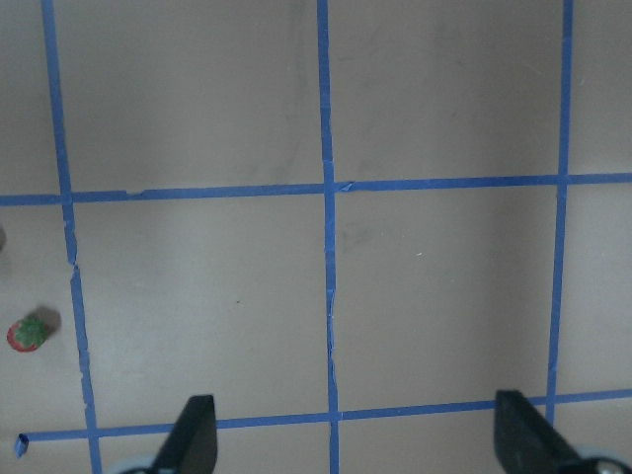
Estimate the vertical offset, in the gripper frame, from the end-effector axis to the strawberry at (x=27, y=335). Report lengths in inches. down: 2.1 inches
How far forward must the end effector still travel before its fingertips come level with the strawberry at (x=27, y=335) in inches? 9.5 inches
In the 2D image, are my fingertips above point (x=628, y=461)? yes
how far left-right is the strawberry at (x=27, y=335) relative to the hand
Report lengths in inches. left: 10.8 inches
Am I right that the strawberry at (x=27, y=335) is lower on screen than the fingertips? no
